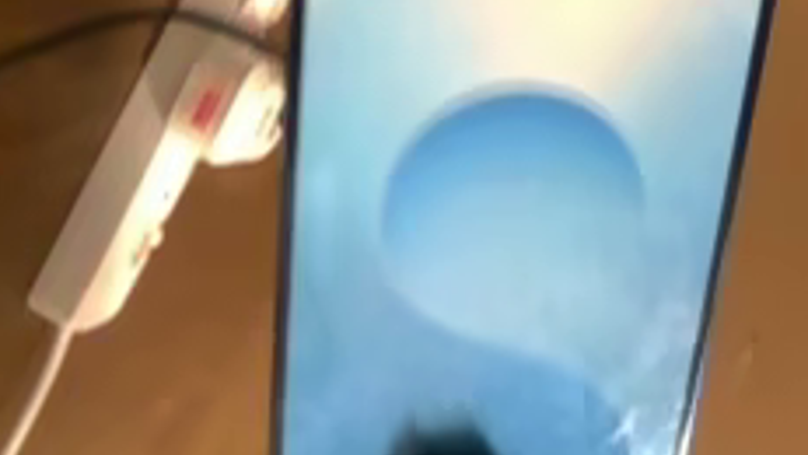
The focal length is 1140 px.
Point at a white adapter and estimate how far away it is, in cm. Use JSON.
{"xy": [204, 113], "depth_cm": 49.2}
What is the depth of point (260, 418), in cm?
93.0
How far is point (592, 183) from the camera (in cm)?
18.5
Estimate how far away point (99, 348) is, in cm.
62.7
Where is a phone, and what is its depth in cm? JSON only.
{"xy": [529, 47], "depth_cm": 17.5}
